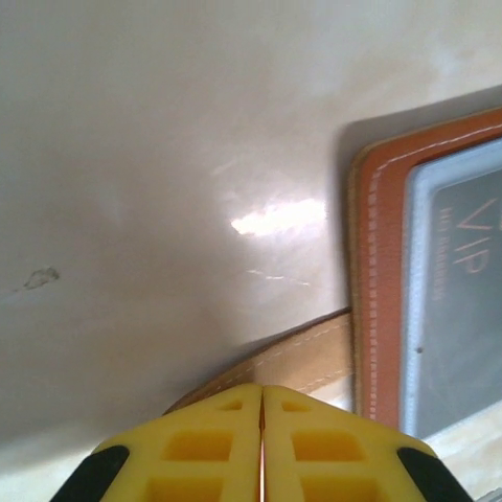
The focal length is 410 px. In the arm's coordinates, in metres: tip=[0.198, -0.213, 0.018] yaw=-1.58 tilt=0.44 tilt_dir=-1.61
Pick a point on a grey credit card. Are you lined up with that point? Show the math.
Grey credit card: pixel (495, 208)
Where the gripper would land: (253, 387)
Offset right in the picture ≈ 0.058 m
Offset up in the picture ≈ 0.041 m
Picture right, in the arm's axes = (cos(yaw), sin(yaw)) = (cos(-1.58), sin(-1.58)) = (-0.009, -1.000)
Picture up, in the arm's axes = (-sin(yaw), cos(yaw)) = (1.000, -0.009)
Move = offset right · picture right + offset up · picture up = 0.058 · (-0.009, -1.000) + 0.041 · (1.000, -0.009) = (0.040, -0.058) m
New position = tip + move = (0.198, -0.213) + (0.040, -0.058) = (0.238, -0.271) m
Distance to move = √(0.040² + (-0.058)²) = 0.070 m
Lined up (within 0.02 m)? 0.070 ≥ 0.02, so no
